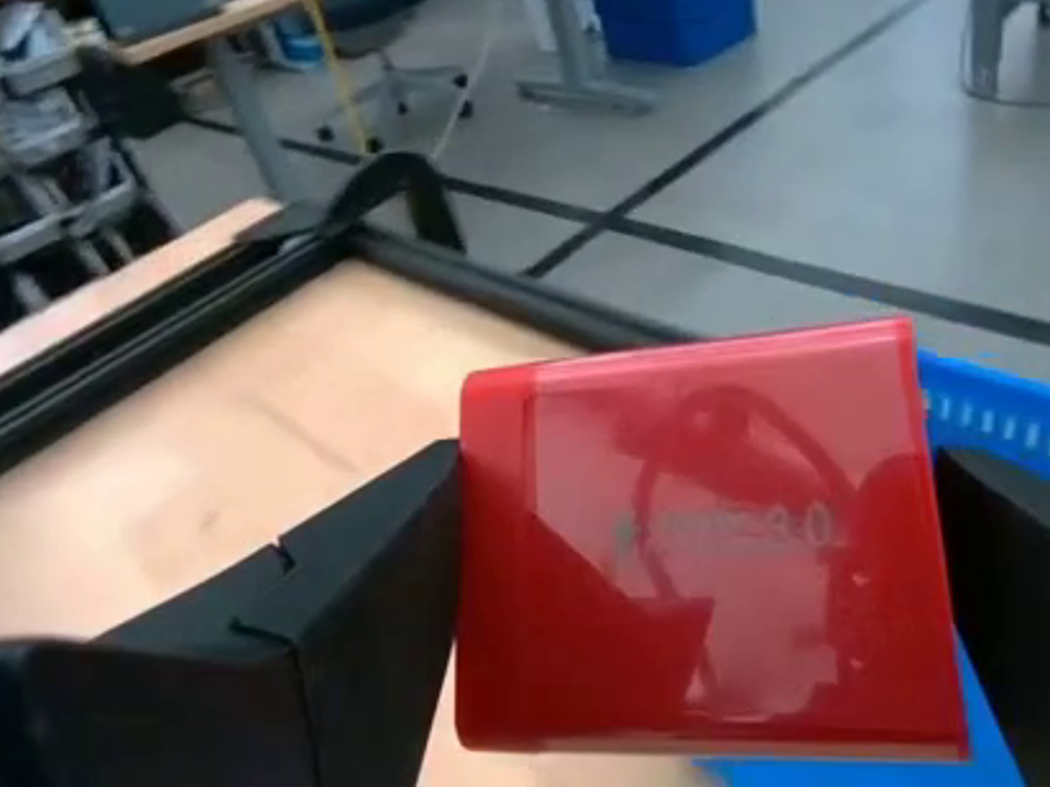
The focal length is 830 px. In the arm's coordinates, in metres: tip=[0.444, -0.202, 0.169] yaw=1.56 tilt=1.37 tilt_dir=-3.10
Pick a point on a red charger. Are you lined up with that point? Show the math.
Red charger: pixel (703, 617)
Going straight down, the gripper lands at: (694, 468)
Error right in the image ≈ -0.001 m
Error up in the image ≈ -0.027 m
Image right, in the arm's axes = (cos(yaw), sin(yaw)) = (cos(1.56), sin(1.56)) = (0.011, 1.000)
Image up, in the arm's axes = (-sin(yaw), cos(yaw)) = (-1.000, 0.011)
Move = error right · image right + error up · image up = -0.001 · (0.011, 1.000) + (-0.027) · (-1.000, 0.011) = (0.027, -0.001) m
New position = tip + move = (0.444, -0.202) + (0.027, -0.001) = (0.471, -0.203) m
Distance to move = √(0.027² + (-0.001)²) = 0.027 m
Lined up (within 0.02 m)? 0.027 ≥ 0.02, so no
